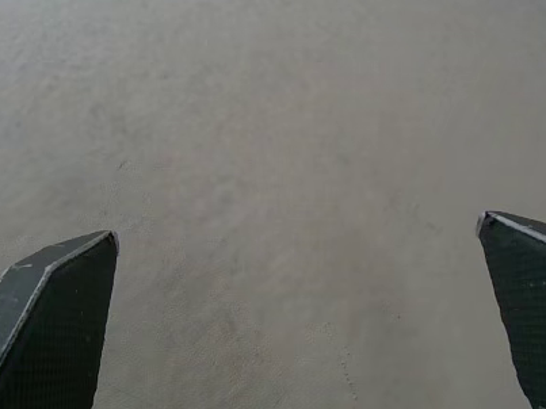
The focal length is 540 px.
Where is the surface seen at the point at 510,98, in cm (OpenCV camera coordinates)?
(8.1, -3.7, 18.6)

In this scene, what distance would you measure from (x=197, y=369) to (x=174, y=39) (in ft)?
0.357

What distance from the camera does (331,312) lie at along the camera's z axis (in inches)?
5.28

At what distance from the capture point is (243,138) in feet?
0.529

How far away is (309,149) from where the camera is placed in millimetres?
163

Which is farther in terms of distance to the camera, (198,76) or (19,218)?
(198,76)

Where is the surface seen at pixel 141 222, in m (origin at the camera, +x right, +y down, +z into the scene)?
(-0.035, 0.005, 0.139)

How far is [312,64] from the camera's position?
0.605 feet

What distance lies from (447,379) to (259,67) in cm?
11.2

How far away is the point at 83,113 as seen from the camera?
0.154 m

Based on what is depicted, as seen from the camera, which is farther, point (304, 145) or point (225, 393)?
point (304, 145)

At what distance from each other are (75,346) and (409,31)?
170mm

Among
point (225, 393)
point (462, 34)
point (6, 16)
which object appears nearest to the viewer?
point (225, 393)

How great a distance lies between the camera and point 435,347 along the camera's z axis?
13.1 centimetres

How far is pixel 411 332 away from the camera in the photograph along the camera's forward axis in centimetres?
13.3

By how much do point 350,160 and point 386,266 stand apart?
0.119ft

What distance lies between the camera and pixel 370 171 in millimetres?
161

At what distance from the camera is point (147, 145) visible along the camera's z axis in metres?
0.153

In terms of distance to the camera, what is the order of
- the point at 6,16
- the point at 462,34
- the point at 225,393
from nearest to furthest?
1. the point at 225,393
2. the point at 6,16
3. the point at 462,34

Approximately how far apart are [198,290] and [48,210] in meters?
0.044

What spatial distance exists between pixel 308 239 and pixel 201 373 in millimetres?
46

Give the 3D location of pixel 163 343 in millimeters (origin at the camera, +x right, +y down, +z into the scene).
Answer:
(-26, 33, 124)

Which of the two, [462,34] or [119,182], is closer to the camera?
[119,182]
